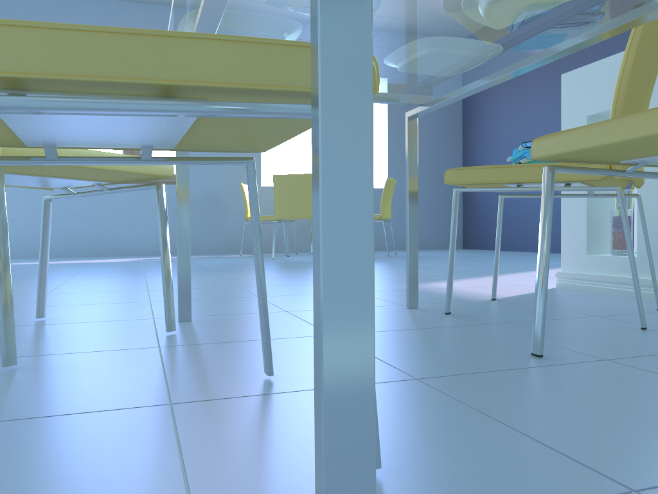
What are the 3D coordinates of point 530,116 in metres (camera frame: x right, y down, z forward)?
(2.00, -1.30, 5.65)

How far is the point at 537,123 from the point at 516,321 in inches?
184

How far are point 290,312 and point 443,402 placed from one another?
33.9 inches

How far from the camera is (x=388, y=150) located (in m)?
6.52

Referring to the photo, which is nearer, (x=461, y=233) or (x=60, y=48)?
(x=60, y=48)

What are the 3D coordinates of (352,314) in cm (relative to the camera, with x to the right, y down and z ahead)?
(1, 4, 31)

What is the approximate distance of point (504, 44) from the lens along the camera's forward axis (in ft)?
3.62

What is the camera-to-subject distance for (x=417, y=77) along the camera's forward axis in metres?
1.33

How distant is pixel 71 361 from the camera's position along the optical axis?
98 centimetres

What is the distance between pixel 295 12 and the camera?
934 millimetres

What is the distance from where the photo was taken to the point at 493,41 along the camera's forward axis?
1.09 metres

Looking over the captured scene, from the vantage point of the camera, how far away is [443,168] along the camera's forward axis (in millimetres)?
6756

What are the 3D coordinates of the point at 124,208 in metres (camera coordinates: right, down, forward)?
(-2.02, -0.38, 5.63)

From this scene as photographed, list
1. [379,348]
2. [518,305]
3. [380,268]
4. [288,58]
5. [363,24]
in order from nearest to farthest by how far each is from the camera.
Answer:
[363,24] < [288,58] < [379,348] < [518,305] < [380,268]

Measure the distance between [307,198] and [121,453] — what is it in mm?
4168

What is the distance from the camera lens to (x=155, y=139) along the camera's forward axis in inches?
26.8

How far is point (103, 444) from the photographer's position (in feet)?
1.95

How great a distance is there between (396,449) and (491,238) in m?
5.99

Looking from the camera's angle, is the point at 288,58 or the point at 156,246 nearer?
the point at 288,58

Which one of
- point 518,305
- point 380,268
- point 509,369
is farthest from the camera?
point 380,268

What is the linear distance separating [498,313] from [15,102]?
1.31 meters

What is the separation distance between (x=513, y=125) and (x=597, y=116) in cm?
407

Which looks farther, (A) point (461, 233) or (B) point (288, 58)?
(A) point (461, 233)
